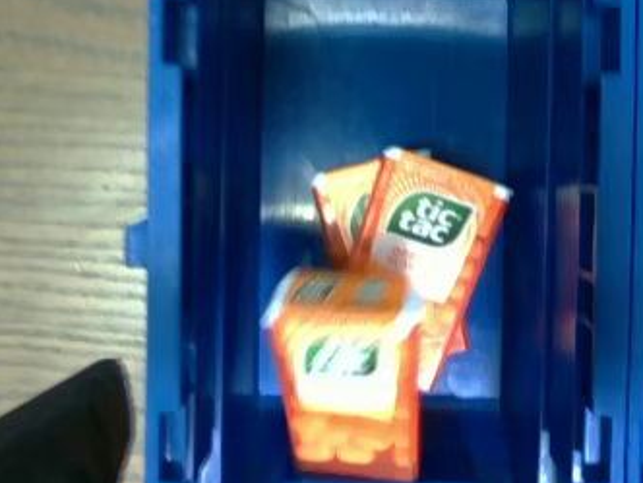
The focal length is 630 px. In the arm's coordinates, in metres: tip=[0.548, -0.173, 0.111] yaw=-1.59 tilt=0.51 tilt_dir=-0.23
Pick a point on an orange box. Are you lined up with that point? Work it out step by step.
Orange box: pixel (341, 319)
Where the gripper would land: (370, 323)
Error right in the image ≈ -0.007 m
Error up in the image ≈ 0.001 m
Image right, in the arm's axes = (cos(yaw), sin(yaw)) = (cos(-1.59), sin(-1.59)) = (-0.019, -1.000)
Image up, in the arm's axes = (-sin(yaw), cos(yaw)) = (1.000, -0.019)
Move = error right × image right + error up × image up = -0.007 × (-0.019, -1.000) + 0.001 × (1.000, -0.019) = (0.001, 0.007) m
Target = tip + move = (0.548, -0.173) + (0.001, 0.007) = (0.549, -0.166) m
Distance to move = √(0.001² + 0.007²) = 0.007 m
Lined up (within 0.02 m)? 0.007 < 0.02, so yes
